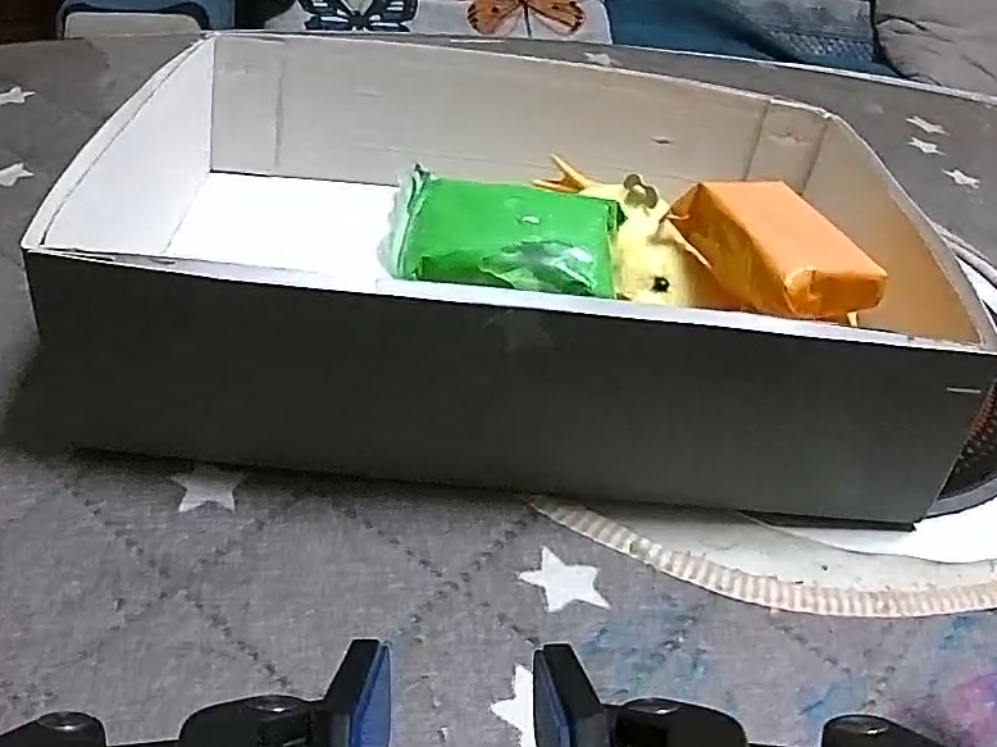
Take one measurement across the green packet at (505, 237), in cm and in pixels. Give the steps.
Real span ≈ 6.6 cm
Endpoints: (395, 221), (612, 253)
Span in the image = √((612 − 395)² + (253 − 221)²) = 219 px
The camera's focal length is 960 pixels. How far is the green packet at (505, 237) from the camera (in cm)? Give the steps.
Distance from the camera = focal length × real span ÷ span in the image = 960 × 6.6 ÷ 219 = 28.9 cm
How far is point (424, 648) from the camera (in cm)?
23.6
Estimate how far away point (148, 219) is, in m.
0.328
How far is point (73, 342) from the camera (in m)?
0.246
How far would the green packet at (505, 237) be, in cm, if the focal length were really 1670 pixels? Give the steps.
Distance from the camera = focal length × real span ÷ span in the image = 1670 × 6.6 ÷ 219 = 50.3 cm
